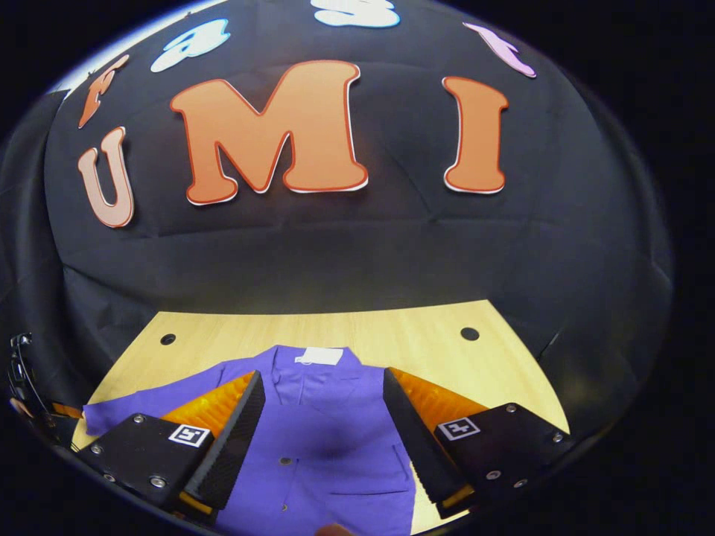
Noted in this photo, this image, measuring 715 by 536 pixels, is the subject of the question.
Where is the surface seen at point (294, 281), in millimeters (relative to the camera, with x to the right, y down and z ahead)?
(-151, 36, 561)

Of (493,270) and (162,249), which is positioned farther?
(493,270)

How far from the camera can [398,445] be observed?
0.273 metres

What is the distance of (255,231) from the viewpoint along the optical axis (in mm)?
461

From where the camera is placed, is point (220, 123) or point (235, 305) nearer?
point (220, 123)

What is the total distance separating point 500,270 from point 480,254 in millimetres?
110

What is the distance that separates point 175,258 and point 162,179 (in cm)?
23.5

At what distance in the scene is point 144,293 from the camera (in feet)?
1.729

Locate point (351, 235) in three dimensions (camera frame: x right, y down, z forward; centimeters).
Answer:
(-1.2, -7.6, 49.2)

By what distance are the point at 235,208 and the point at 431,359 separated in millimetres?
559

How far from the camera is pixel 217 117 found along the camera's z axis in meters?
0.295

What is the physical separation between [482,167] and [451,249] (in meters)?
0.231

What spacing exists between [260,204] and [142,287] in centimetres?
51.8

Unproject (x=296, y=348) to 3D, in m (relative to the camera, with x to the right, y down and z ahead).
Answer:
(-0.134, 0.211, 0.507)

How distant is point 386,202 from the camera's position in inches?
17.71

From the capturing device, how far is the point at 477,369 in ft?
1.457

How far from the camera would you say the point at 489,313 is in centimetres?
64.4

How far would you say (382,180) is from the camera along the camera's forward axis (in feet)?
1.370

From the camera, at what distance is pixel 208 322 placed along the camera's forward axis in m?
0.588

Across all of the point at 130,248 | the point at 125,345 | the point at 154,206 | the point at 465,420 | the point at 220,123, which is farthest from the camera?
the point at 125,345

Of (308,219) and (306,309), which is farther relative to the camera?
(306,309)

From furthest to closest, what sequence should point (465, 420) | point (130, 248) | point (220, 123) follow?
1. point (130, 248)
2. point (220, 123)
3. point (465, 420)

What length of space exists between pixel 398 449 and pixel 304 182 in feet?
1.773
